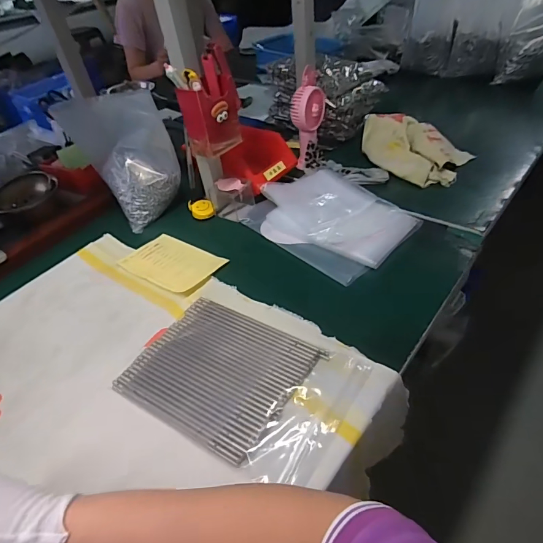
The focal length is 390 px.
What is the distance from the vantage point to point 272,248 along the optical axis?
63.9 cm

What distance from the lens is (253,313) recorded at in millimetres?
537

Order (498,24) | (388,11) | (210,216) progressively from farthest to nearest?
(388,11) > (498,24) > (210,216)

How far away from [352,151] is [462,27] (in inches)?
27.31

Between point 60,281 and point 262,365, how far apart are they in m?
0.372

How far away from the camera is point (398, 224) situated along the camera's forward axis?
62.4 cm

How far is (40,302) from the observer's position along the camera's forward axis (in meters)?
0.603

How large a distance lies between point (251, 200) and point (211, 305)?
10.17 inches

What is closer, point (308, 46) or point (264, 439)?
point (264, 439)

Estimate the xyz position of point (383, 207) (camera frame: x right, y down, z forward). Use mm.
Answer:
(185, -103, 642)

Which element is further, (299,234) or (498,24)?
(498,24)

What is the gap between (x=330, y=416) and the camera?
1.336 ft

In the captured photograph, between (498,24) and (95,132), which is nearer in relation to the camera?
(95,132)

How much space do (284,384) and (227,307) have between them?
154 millimetres

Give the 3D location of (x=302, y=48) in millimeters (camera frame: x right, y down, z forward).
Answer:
(63, -429, 792)

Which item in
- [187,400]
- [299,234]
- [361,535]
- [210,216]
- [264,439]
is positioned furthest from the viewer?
[210,216]

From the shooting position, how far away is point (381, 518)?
0.838 feet

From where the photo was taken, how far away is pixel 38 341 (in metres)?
0.553

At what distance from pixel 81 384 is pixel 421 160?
0.679 m

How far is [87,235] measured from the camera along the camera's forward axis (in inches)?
28.15

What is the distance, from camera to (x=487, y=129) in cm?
124.6

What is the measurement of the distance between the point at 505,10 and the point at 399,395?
1273mm

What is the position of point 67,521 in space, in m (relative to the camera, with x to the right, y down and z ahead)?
(-0.139, 0.172, 0.266)
